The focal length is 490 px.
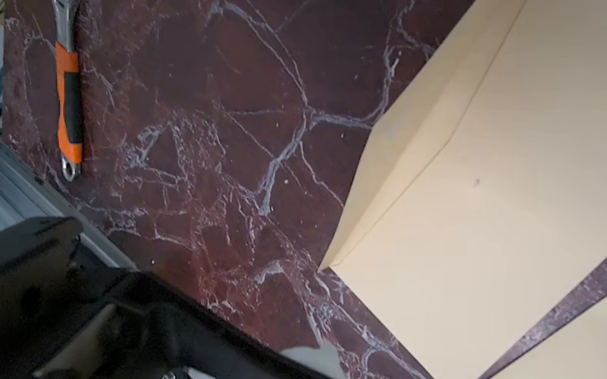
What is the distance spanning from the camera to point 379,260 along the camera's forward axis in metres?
0.309

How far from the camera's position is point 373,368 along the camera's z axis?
1.061 feet

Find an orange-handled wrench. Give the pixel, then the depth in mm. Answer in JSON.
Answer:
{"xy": [65, 54], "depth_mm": 459}

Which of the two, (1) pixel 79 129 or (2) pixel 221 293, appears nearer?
(2) pixel 221 293

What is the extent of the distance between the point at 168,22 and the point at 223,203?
0.443 feet

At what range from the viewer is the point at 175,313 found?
0.128 metres

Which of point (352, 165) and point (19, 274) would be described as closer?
point (19, 274)

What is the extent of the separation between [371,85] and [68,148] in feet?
1.047

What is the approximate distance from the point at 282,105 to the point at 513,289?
17.7 cm

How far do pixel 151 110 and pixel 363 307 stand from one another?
23.3 centimetres

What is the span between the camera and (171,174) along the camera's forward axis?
1.365 ft

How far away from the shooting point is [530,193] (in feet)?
0.835

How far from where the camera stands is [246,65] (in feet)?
1.153

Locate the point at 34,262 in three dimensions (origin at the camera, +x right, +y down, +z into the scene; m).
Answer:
(-0.065, 0.017, 0.117)

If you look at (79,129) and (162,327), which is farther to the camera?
(79,129)

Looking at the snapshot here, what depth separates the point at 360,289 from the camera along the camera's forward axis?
0.320 meters

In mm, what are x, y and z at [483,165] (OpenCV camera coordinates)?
(94, -10, 266)

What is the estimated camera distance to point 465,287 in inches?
11.00
